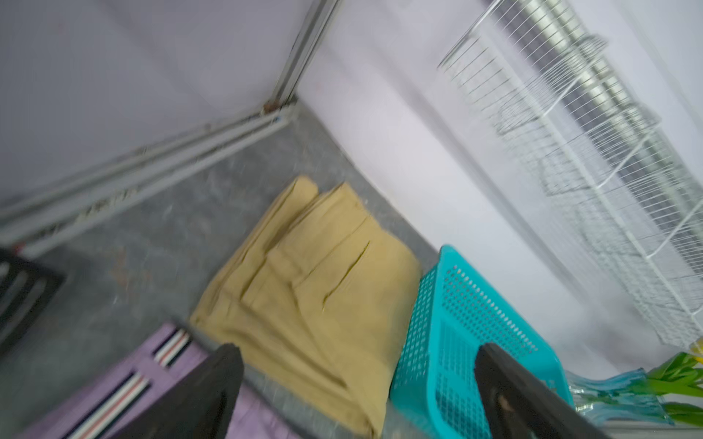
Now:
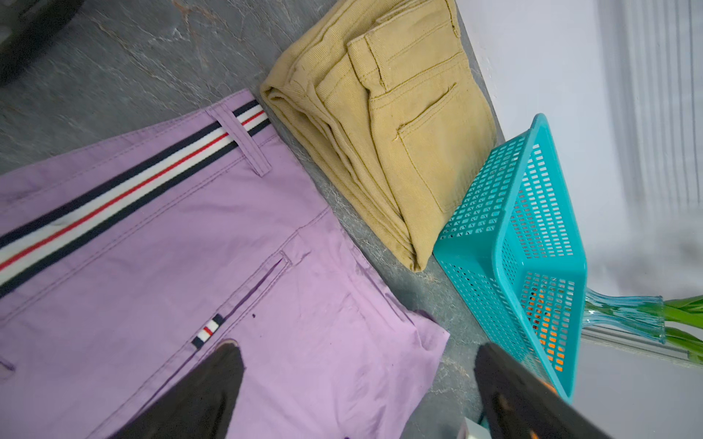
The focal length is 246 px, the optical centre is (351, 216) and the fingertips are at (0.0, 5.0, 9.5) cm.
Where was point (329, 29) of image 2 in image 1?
[249, 249]
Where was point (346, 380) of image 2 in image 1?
out of view
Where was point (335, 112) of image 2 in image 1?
[259, 312]
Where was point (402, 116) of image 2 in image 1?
[326, 288]
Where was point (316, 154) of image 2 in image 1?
[246, 356]
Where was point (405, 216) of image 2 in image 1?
[345, 382]
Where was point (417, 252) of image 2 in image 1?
[368, 417]
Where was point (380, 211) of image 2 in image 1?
[319, 387]
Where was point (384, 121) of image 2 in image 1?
[309, 299]
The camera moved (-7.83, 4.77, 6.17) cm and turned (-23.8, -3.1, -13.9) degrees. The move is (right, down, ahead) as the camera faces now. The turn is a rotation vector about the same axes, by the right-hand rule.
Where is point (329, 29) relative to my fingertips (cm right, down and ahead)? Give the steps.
Match in image 1: (249, 249)
Lens distortion: small, but non-square pixels can throw off triangulation
Depth by eye ≈ 22.9 cm
Right of the camera ≈ -2.1 cm
Down from the camera ≈ -16.3 cm
Offset = (right, down, depth) − fingertips = (-2.1, -16.3, 22.9) − (0.0, 5.0, 9.5) = (-2.1, -21.3, 13.4) cm
If I closed now, would that point be between the fingertips? no
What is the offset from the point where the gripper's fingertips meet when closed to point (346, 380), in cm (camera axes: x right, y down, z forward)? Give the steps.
Match in image 1: out of view, so can't triangulate
Depth by eye ≈ 23.7 cm
Right of the camera ≈ -0.5 cm
Down from the camera ≈ 14.8 cm
Offset = (right, down, depth) − fingertips = (-0.5, 14.8, 23.7) − (0.0, 5.0, 9.5) = (-0.5, 9.8, 14.2) cm
If I closed now, would that point be between the fingertips? no
